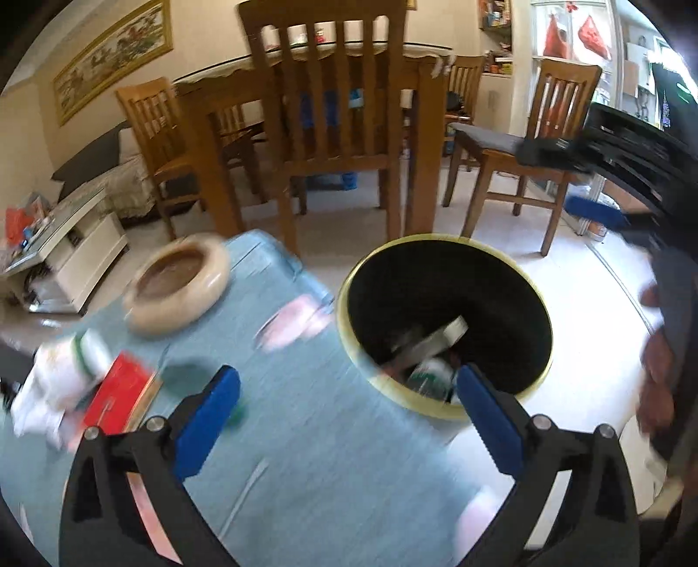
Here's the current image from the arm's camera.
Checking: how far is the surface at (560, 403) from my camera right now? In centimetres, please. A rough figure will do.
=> Roughly 54 centimetres.
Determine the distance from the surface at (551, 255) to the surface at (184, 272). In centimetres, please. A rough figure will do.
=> Roughly 135 centimetres.
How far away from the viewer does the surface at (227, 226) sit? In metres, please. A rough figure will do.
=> Roughly 0.90 metres.
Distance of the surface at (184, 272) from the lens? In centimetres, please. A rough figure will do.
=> Roughly 27 centimetres.
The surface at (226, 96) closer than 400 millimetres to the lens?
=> Nope.
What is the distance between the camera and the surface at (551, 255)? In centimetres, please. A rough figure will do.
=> Roughly 99 centimetres.
